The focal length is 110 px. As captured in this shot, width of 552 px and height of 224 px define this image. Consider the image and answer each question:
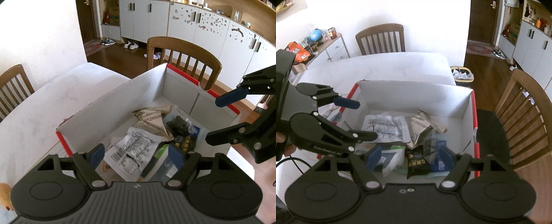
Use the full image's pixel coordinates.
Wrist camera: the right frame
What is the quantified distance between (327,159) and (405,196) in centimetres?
7.0

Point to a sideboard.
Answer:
(327, 46)

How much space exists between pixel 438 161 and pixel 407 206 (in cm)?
16.6

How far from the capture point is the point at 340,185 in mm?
44

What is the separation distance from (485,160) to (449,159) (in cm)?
4.1

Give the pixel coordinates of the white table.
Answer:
(388, 69)

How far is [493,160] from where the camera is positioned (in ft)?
0.23

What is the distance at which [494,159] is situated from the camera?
0.233 feet

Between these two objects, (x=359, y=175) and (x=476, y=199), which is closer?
(x=476, y=199)

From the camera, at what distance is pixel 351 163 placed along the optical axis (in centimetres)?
7.1

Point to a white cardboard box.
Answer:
(414, 98)

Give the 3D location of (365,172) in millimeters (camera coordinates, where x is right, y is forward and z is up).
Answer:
(-31, 62, -37)

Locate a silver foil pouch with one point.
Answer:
(421, 129)

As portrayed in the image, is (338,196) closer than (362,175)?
Yes

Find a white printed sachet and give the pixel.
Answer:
(386, 127)

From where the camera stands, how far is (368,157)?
0.10 metres

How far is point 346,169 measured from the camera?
0.07m

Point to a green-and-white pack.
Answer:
(395, 153)

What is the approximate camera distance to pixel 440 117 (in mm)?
271

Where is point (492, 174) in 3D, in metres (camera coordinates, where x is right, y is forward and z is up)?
(0.056, 0.052, -0.039)

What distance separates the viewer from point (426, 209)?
0.04 m
